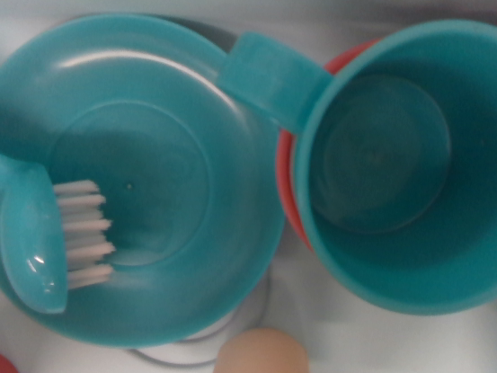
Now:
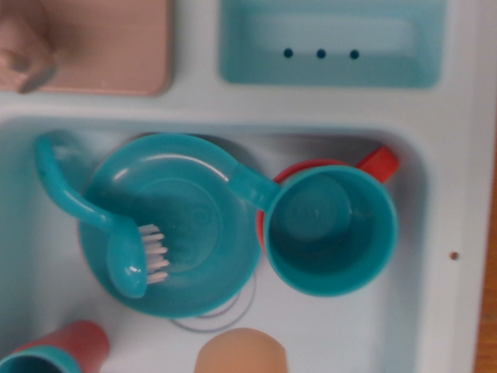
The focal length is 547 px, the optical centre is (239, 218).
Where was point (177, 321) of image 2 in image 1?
[140, 351]
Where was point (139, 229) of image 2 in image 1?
[59, 187]
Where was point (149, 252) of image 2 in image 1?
[75, 227]
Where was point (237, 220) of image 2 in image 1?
[240, 172]
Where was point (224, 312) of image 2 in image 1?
[219, 333]
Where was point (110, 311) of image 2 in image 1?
[26, 334]
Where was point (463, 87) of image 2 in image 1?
out of view
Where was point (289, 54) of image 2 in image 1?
out of view
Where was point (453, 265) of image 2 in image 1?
out of view
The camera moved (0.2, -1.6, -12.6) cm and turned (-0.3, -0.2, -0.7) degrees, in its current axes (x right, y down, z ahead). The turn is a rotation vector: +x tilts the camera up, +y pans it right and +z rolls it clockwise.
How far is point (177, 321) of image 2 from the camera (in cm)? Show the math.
In image 1: (140, 351)
Lens distortion: small
Corrected for the turn = (140, 351) rotated by (0.3, 0.2, 0.7) degrees = (140, 347)
Parallax in x = 140 − 177 = -37 px
Pixels from centre = 140 − 239 = -99 px
Depth = (focal length × move right − pixels from centre × move ahead) / parallax = (547 × 0.2 − (-99) × (-12.6)) / (-37) = (109.4 − 1247.4) / (-37) = -1138 / (-37) = 30.8 cm
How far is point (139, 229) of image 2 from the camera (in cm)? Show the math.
In image 1: (59, 187)
Lens distortion: small
Corrected for the turn = (59, 187) rotated by (0.3, 0.2, 0.7) degrees = (61, 182)
Parallax in x = 61 − 139 = -78 px
Pixels from centre = 61 − 239 = -178 px
Depth = (focal length × move right − pixels from centre × move ahead) / parallax = (547 × 0.2 − (-178) × (-12.6)) / (-78) = (109.4 − 2242.8) / (-78) = -2133.4 / (-78) = 27.4 cm
